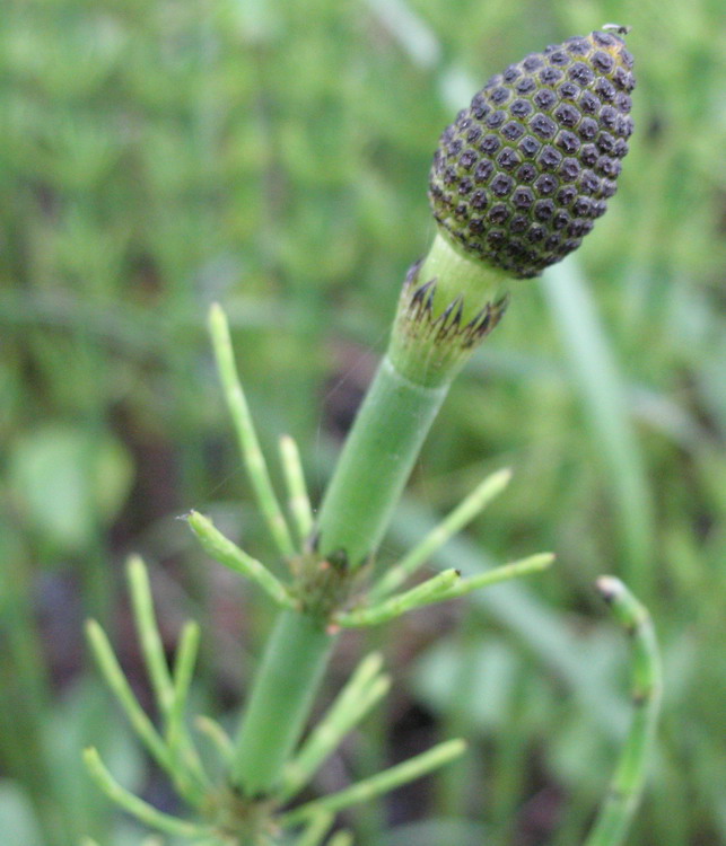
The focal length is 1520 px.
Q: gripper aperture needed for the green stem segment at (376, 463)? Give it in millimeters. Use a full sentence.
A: Measured across, the green stem segment at (376, 463) comes to 5 millimeters.
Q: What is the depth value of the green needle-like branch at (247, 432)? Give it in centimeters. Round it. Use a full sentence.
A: The camera sees the green needle-like branch at (247, 432) at a depth of 13 centimeters.
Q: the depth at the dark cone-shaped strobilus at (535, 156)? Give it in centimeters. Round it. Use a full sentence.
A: Measured from the camera, the dark cone-shaped strobilus at (535, 156) is 11 centimeters away.
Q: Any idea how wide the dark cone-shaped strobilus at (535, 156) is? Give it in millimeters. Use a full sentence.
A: The width across the dark cone-shaped strobilus at (535, 156) works out to 12 millimeters.
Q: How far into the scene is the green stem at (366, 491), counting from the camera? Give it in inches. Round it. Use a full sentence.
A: The green stem at (366, 491) sits 5 inches from the camera.
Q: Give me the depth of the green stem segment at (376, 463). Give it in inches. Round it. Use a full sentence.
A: From where the picture was taken, the green stem segment at (376, 463) is about 5 inches away.
